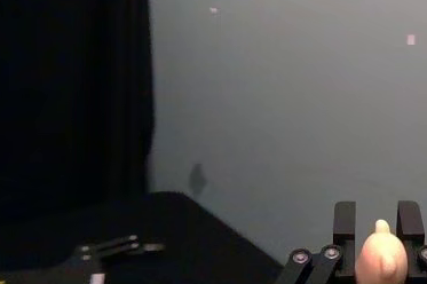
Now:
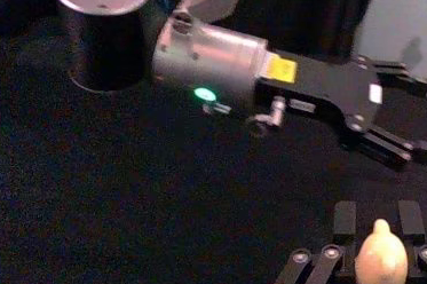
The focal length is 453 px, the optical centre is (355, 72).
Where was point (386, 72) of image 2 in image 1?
[113, 253]
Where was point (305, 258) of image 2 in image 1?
on the gripper
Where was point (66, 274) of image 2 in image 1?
out of view
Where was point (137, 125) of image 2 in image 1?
out of view
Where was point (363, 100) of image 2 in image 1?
out of view
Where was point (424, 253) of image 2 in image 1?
on the gripper
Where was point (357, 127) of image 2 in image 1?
out of view
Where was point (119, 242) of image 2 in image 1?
out of view
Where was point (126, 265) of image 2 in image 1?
out of view
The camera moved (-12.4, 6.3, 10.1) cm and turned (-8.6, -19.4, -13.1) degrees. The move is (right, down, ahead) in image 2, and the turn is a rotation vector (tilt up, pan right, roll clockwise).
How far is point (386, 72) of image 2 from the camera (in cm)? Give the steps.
In image 1: (113, 253)
Lens distortion: small
With the camera's turn undone = (113, 253) rotated by (8.6, 19.4, 13.1) degrees = (268, 128)
Disparity in x = 268 - 386 = -118 px
Pixels from centre = 268 - 355 = -87 px
Depth = (focal length * move right - pixels from centre * move ahead) / disparity = (453 * (-12.4) - (-87) * 10.1) / (-118) = (-5617.2 - (-878.7)) / (-118) = -4738.5 / (-118) = 40.2 cm
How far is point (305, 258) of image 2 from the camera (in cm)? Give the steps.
In image 1: it moves with the camera, so can't triangulate
Estimated depth ~ 13.0 cm
